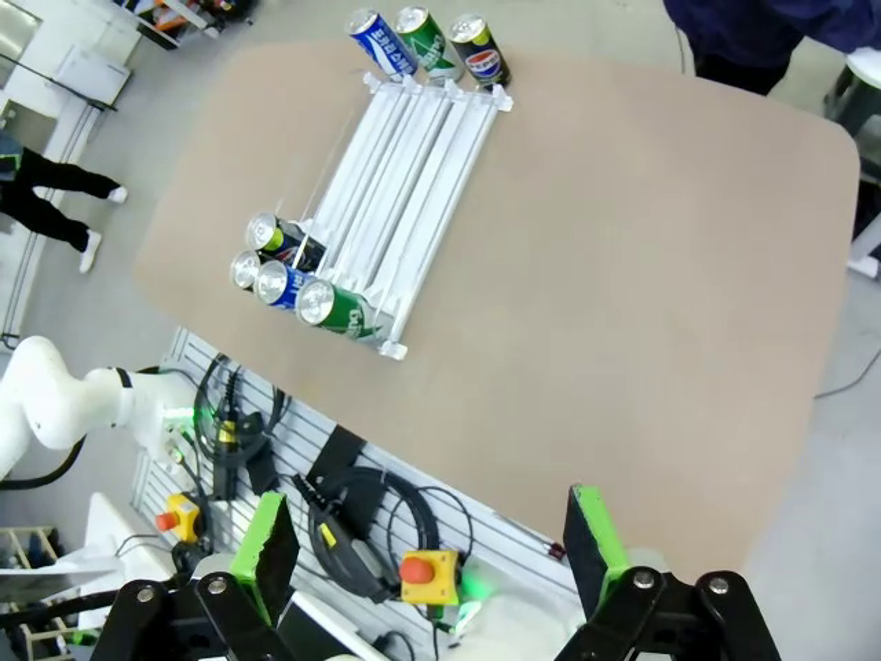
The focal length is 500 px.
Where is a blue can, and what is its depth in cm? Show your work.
Pixel: (277, 285)
Edge pixels: (271, 304), (288, 266)
Size in the image = √((288 - 271)² + (304 - 266)²) = 42 px
Real size ≈ 4.7 cm
Distance = focal length × real size / size in the image = 500 × 4.7 / 42 = 56.0 cm
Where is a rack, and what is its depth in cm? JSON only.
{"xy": [387, 207], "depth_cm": 66.7}
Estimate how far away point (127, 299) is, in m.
2.34
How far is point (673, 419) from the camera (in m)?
0.49
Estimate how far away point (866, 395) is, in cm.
104.9
